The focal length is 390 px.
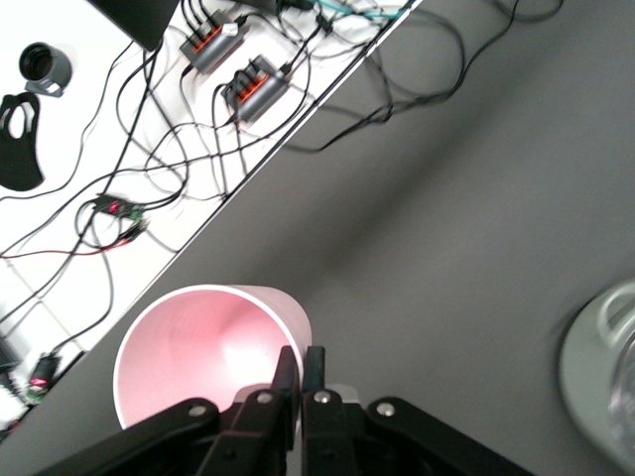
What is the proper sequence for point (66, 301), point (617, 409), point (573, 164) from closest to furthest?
point (617, 409), point (573, 164), point (66, 301)

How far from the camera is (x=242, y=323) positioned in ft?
0.71

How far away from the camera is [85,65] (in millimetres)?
652

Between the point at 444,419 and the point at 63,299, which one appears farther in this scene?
the point at 63,299

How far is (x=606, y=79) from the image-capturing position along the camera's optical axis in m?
0.53

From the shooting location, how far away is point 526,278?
1.765ft

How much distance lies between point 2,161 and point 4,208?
0.277ft

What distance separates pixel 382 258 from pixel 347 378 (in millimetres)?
187

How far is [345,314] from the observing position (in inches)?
22.66

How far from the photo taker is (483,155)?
1.810 ft

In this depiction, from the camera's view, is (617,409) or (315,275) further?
(315,275)

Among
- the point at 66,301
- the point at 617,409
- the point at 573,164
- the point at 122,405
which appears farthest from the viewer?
the point at 66,301

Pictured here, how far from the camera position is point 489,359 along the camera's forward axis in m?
0.54

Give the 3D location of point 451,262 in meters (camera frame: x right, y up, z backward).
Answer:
(0.190, -0.033, -0.554)

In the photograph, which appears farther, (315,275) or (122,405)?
(315,275)

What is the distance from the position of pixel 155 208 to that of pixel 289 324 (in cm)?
54.8

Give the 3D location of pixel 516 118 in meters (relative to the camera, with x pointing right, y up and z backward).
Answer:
(0.281, 0.174, -0.547)

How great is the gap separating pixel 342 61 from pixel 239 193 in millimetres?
259

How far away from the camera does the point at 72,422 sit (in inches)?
25.17

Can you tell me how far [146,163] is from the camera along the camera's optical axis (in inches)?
24.93

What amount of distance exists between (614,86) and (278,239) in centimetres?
52.3

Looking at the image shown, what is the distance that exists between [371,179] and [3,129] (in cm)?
65.4

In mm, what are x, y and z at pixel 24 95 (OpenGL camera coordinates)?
(-521, 253, -670)
